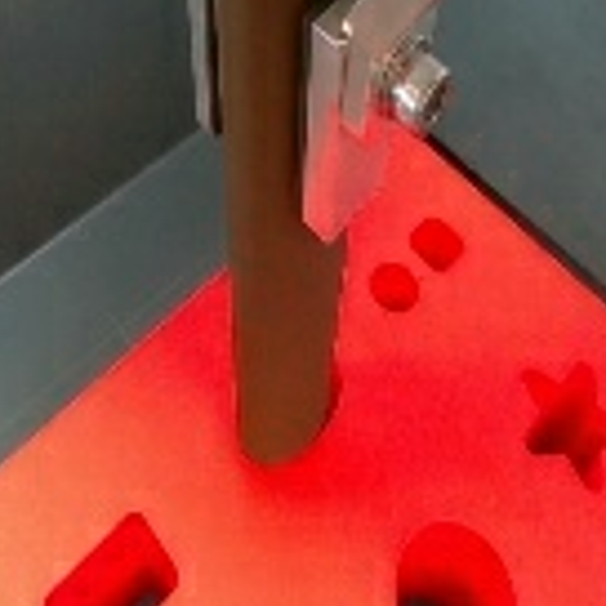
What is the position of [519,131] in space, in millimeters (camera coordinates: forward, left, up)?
(346, -105, 63)

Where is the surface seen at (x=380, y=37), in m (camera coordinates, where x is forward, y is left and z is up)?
(0.112, -0.012, 0.032)

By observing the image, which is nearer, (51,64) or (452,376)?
(452,376)

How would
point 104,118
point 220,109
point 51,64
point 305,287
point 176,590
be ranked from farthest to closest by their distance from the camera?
point 104,118 → point 51,64 → point 176,590 → point 305,287 → point 220,109

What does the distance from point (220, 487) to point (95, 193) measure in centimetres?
16.0

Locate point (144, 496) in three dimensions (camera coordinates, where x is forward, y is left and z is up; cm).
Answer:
(21.6, 5.0, -4.5)

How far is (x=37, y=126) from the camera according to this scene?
0.301m

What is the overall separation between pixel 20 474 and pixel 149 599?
5.7cm

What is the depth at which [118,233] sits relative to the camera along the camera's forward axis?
0.329 meters

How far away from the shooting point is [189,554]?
20.9cm

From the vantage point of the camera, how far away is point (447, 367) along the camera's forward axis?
248 millimetres

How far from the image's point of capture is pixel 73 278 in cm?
31.5

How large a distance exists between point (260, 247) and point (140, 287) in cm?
17.0

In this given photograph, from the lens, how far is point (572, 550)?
21.9 cm

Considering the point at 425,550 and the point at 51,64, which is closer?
the point at 425,550

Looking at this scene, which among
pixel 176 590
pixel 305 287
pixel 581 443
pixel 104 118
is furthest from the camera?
pixel 104 118

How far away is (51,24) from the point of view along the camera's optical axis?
0.953ft

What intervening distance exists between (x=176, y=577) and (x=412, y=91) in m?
0.141

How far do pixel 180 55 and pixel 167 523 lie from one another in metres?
0.194

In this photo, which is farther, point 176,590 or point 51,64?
point 51,64

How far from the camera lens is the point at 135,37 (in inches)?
12.65

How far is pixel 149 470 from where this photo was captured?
22.0 cm
